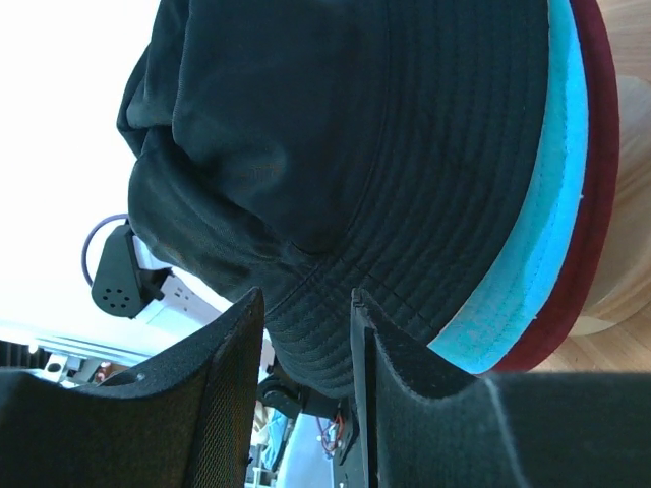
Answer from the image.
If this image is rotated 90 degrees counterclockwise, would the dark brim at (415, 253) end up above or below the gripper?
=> above
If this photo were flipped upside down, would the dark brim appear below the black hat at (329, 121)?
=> no
